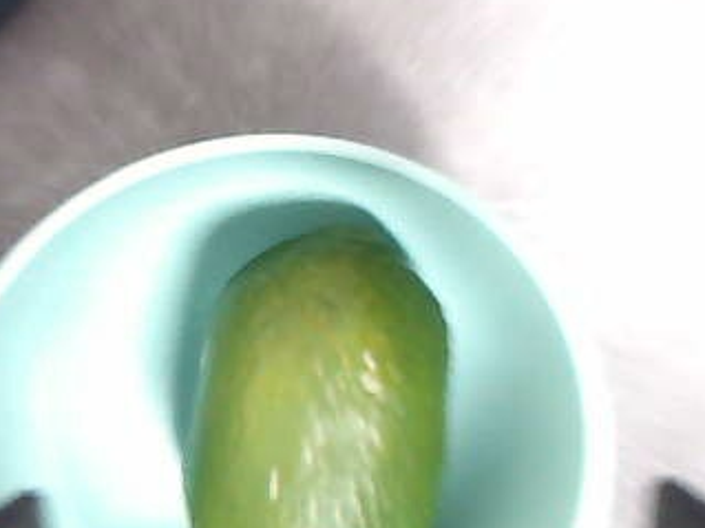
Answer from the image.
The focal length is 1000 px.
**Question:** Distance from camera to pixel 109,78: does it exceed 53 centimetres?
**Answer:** Nope

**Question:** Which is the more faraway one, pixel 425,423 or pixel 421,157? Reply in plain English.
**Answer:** Of the pair pixel 425,423 and pixel 421,157, the one farther out is pixel 421,157.

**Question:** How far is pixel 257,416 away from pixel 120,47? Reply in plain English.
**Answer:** Taking depth into account, pixel 257,416 and pixel 120,47 are 9.0 centimetres apart.

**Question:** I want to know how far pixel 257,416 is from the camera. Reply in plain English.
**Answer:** The camera is separated from pixel 257,416 by 19.1 centimetres.

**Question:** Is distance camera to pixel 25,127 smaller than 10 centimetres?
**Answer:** Nope

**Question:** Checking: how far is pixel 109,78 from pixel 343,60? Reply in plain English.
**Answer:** The Euclidean distance from pixel 109,78 to pixel 343,60 measures 5.3 centimetres.

